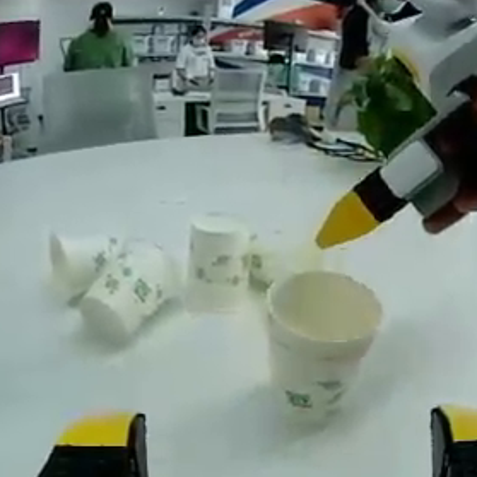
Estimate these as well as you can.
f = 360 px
Need the white paper cup near 322,315's length.
Approximately 86 mm
the white paper cup near 322,315, width
Approximately 61 mm
